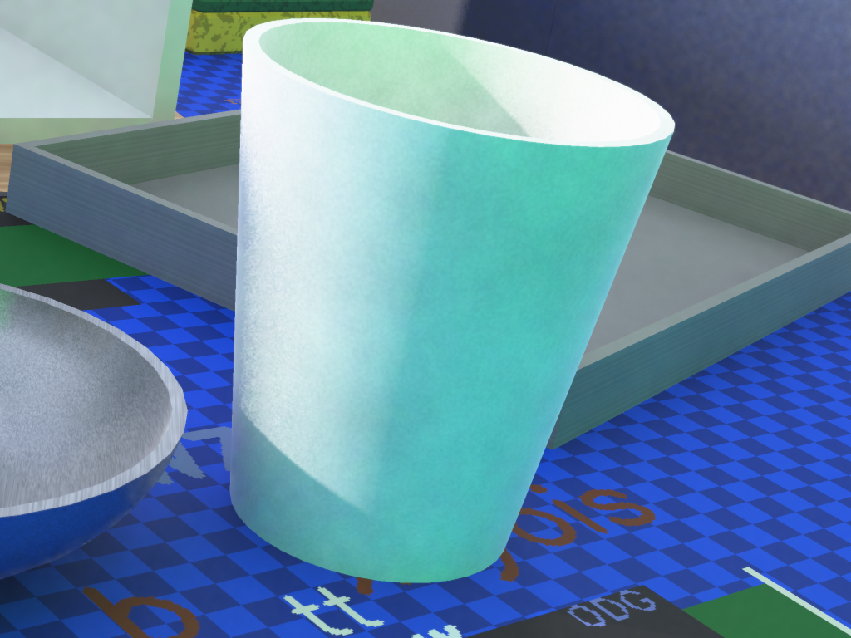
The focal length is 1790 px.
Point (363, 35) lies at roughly 0.394 meters from the camera.
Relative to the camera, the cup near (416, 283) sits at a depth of 0.335 meters.
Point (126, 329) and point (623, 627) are 0.165 meters apart.
